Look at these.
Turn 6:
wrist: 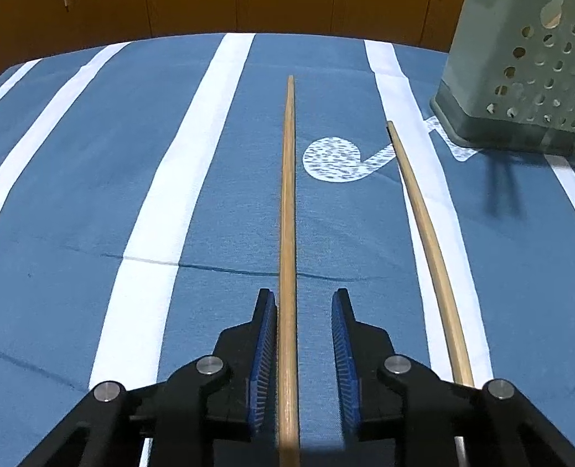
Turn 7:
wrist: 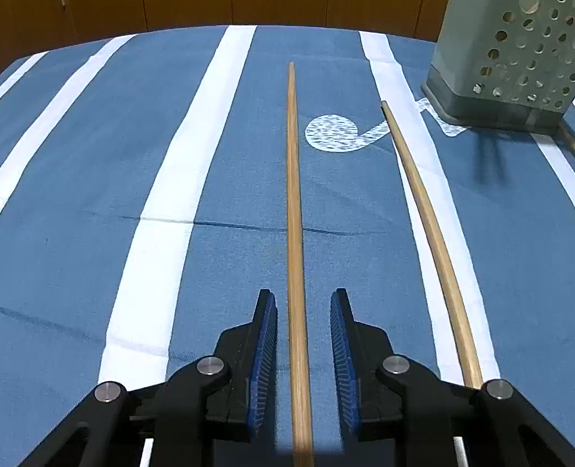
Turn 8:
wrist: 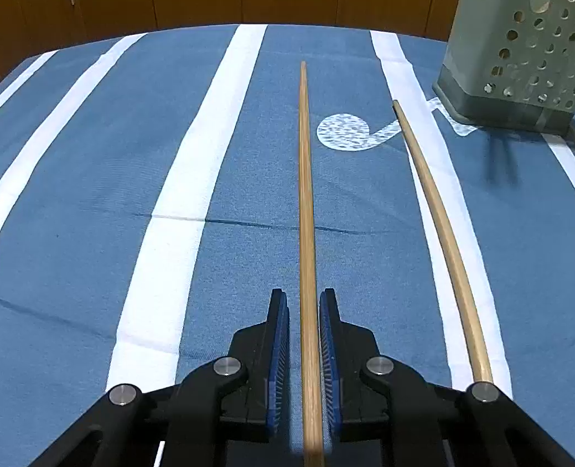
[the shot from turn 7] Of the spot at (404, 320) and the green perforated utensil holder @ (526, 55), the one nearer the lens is the spot at (404, 320).
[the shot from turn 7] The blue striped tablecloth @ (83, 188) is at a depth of 168 millimetres.
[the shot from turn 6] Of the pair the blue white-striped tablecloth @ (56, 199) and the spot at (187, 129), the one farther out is the spot at (187, 129).
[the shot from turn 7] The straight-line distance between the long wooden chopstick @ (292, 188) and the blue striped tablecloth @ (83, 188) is 119 millimetres.
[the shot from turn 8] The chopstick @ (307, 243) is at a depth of 149 millimetres.
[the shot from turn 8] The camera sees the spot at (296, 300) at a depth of 136 millimetres.
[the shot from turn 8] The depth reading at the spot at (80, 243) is 149 millimetres.
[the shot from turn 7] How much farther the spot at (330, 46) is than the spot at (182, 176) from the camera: 103 millimetres.
